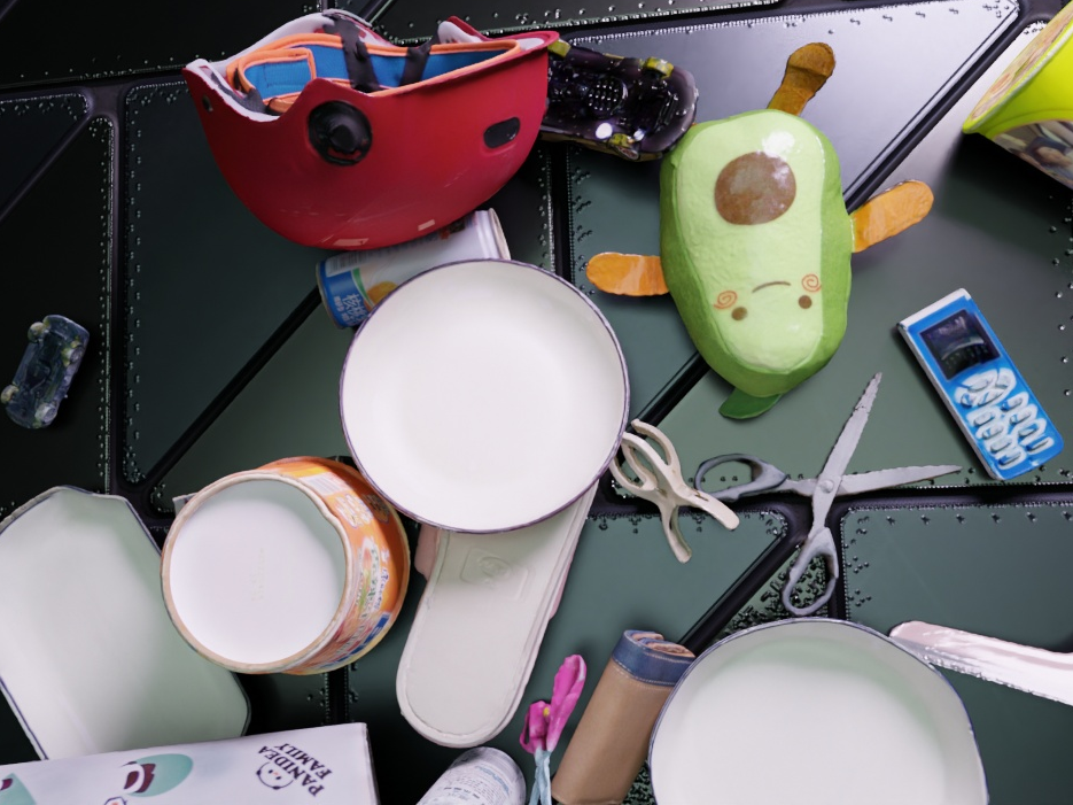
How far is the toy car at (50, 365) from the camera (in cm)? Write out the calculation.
Edge pixels: (67, 318), (20, 426)
True size across the view ≈ 9.2 cm
Size in the image = √((67 − 20)² + (426 − 318)²) = 118 px
Focal length ≈ 1050 px
Depth = focal length × true size / size in the image = 1050 × 9.2 / 118 = 81.9 cm
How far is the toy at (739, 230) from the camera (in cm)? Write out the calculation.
Edge pixels: (594, 286), (832, 48)
True size across the view ≈ 22.5 cm
Size in the image = √((832 − 594)² + (286 − 48)²) = 337 px
Depth = focal length × true size / size in the image = 1050 × 22.5 / 337 = 70.1 cm
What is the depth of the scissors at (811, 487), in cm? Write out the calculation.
Edge pixels: (782, 599), (960, 467)
True size across the view ≈ 15.1 cm
Size in the image = √((960 − 782)² + (599 − 467)²) = 222 px
Depth = focal length × true size / size in the image = 1050 × 15.1 / 222 = 71.4 cm
